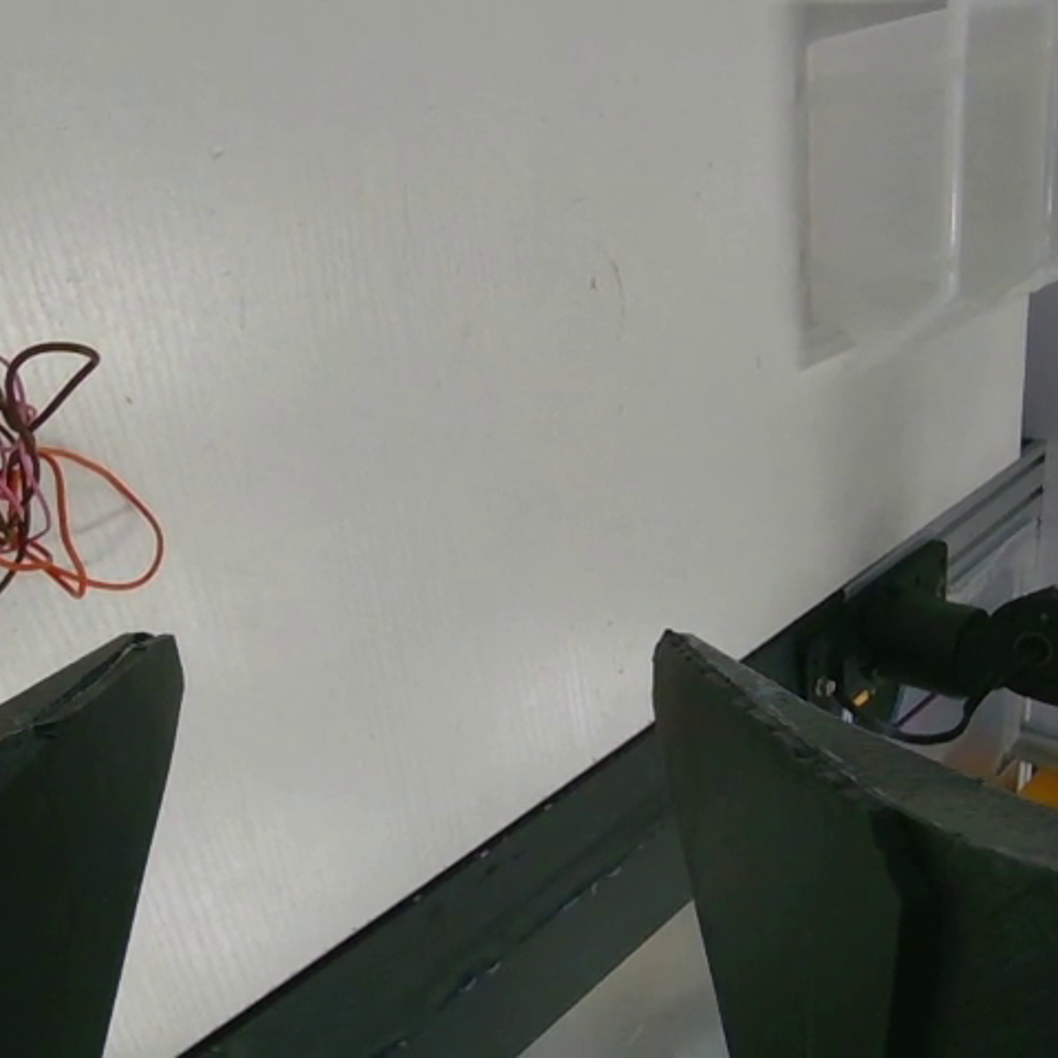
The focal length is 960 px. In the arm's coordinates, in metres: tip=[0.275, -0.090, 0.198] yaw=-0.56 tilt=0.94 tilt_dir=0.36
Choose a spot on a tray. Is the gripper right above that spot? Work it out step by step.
Tray: at (909, 197)
Going straight down, the gripper lands at: (47, 519)
Error right in the picture ≈ 0.407 m
Error up in the picture ≈ 0.128 m
Picture right, in the arm's axes = (cos(yaw), sin(yaw)) = (cos(-0.56), sin(-0.56)) = (0.847, -0.531)
Picture up, in the arm's axes = (-sin(yaw), cos(yaw)) = (0.531, 0.847)
Move = error right × picture right + error up × picture up = 0.407 × (0.847, -0.531) + 0.128 × (0.531, 0.847) = (0.413, -0.108) m
New position = tip + move = (0.275, -0.090) + (0.413, -0.108) = (0.688, -0.198) m
Distance to move = √(0.413² + (-0.108)²) = 0.427 m
Lined up (within 0.02 m)? 0.427 ≥ 0.02, so no
